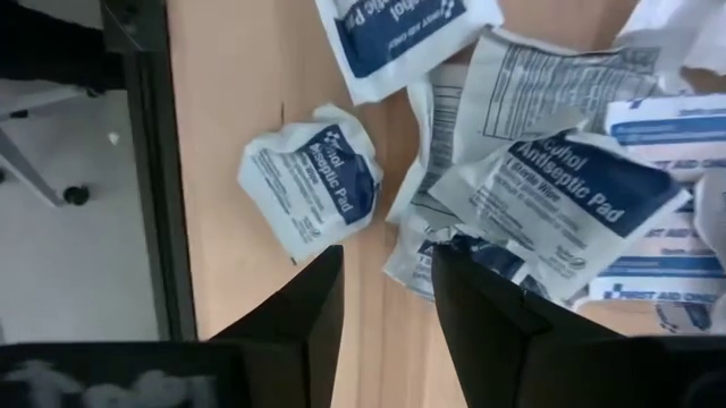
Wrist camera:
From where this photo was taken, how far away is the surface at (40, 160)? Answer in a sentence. The surface at (40, 160) sits 45.7 inches from the camera.
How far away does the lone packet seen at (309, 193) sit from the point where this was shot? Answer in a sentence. From the viewpoint of this photo, the lone packet seen at (309, 193) is 4.9 inches away.
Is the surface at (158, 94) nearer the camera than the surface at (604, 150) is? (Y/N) N
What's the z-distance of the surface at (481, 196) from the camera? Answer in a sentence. The z-distance from the camera to the surface at (481, 196) is 4.0 inches.
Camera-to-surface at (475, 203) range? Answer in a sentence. The range from the camera to the surface at (475, 203) is 4.1 inches.
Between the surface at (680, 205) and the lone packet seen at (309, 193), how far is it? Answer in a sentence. The straight-line distance between the lone packet seen at (309, 193) and the surface at (680, 205) is 4.0 inches.
